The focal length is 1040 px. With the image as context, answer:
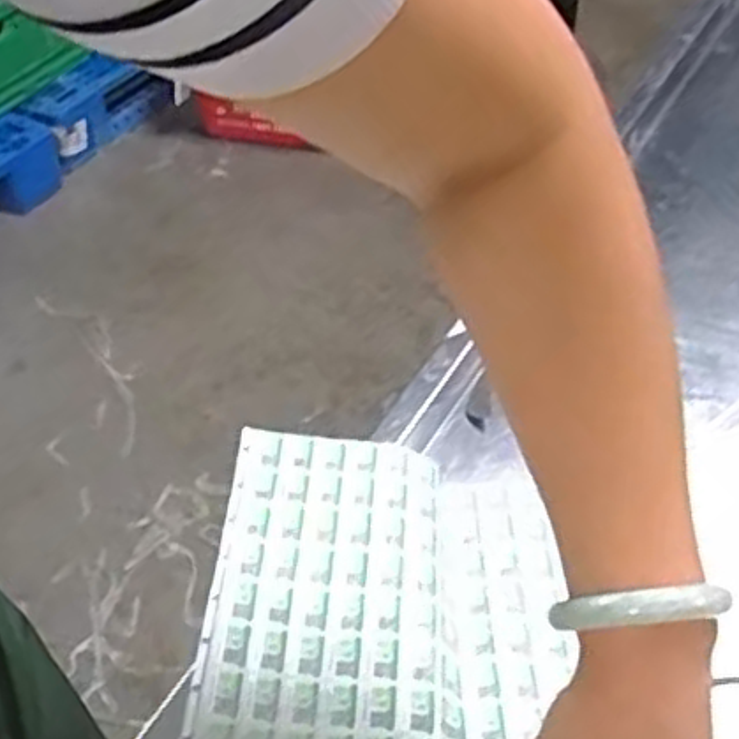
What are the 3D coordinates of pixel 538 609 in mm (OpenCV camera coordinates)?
(96, 137, 598)

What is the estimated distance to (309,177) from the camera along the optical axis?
2.256m

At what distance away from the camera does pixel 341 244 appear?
82.35 inches

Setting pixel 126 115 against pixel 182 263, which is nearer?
pixel 182 263

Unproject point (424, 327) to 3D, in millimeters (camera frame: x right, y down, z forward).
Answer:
(100, -78, 1946)

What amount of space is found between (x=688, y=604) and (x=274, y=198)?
193.2 cm

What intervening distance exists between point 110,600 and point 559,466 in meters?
1.204

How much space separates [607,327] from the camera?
39.7 cm

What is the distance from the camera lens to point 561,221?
1.276ft

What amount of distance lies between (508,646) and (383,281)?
1507 millimetres

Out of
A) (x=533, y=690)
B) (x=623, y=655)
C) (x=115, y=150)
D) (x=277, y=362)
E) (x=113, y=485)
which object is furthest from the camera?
(x=115, y=150)

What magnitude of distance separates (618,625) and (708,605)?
34 mm

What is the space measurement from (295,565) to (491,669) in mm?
121

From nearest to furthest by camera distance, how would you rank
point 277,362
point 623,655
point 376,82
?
point 376,82 → point 623,655 → point 277,362

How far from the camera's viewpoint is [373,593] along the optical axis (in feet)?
1.894

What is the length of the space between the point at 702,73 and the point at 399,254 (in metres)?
1.027

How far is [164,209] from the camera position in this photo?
2186mm

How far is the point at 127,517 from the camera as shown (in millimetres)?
1623

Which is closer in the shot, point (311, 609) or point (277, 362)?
point (311, 609)

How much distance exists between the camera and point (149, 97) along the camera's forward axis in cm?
236.0

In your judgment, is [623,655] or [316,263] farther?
[316,263]

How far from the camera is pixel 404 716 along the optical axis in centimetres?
52.3

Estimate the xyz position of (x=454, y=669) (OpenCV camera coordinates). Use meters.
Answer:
(0.045, 0.160, 0.556)
